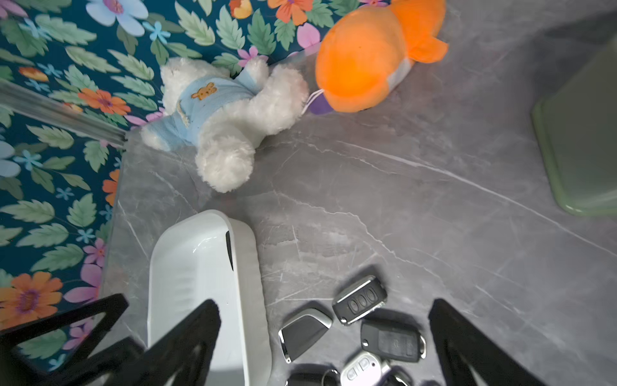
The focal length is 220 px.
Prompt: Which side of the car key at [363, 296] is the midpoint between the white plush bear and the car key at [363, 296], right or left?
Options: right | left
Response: left

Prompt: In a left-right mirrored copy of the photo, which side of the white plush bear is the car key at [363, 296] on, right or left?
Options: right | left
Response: left

